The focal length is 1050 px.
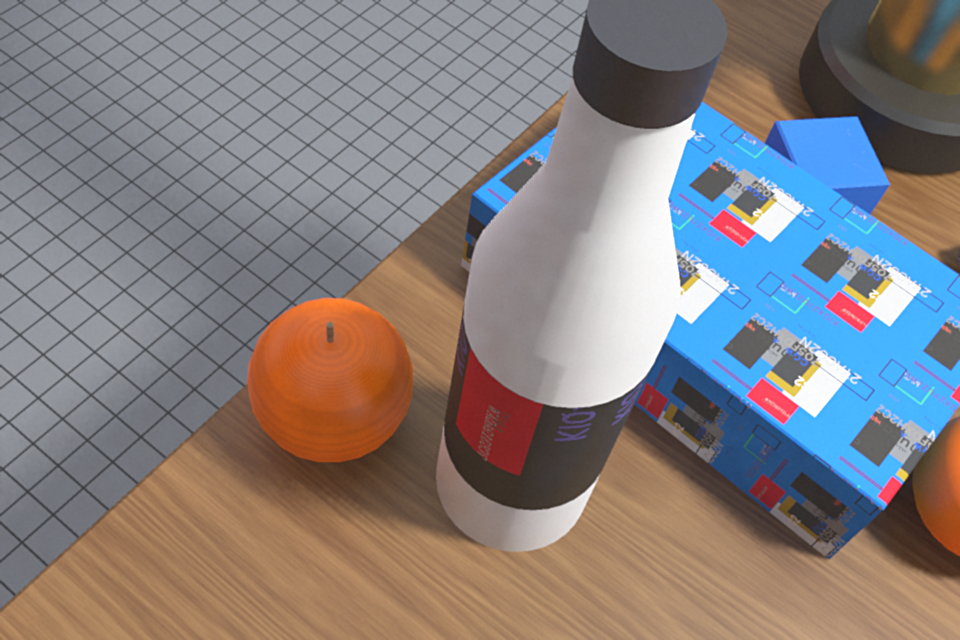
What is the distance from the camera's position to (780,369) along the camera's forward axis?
39.4 cm

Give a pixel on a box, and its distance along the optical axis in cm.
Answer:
(789, 333), 40.3 cm

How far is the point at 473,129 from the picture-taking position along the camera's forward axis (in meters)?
1.354

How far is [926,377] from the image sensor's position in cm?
39.9

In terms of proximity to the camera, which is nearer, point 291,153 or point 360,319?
point 360,319

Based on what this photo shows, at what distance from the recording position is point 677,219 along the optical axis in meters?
0.428

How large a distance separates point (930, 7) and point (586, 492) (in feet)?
0.933

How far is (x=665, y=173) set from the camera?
0.244 meters

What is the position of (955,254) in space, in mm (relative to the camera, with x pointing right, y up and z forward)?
(227, 31, 502)

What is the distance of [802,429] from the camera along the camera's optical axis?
0.381 m

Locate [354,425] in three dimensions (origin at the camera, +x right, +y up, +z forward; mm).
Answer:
(-44, -37, 372)

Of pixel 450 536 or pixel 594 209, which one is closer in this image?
pixel 594 209

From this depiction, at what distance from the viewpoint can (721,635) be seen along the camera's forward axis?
38.8cm

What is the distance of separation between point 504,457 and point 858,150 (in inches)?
9.68

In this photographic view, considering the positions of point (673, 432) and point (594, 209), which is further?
point (673, 432)

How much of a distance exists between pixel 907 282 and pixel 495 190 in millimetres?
170

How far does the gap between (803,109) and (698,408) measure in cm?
21.5

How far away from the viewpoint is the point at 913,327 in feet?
1.349
